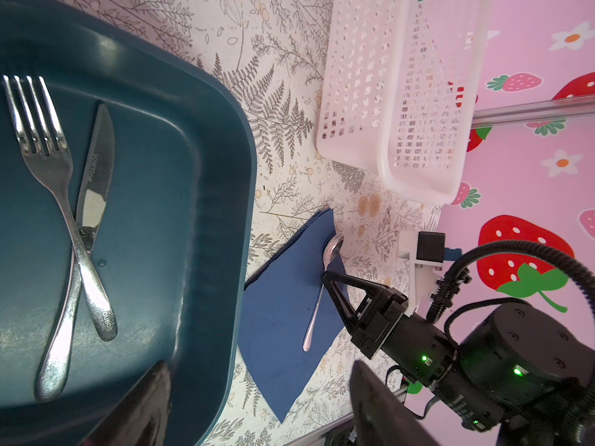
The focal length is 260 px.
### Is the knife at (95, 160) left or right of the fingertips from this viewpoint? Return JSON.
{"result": "left"}

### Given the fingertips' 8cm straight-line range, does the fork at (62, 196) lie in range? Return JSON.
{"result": false}

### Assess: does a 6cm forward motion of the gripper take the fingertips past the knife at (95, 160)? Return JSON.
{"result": false}

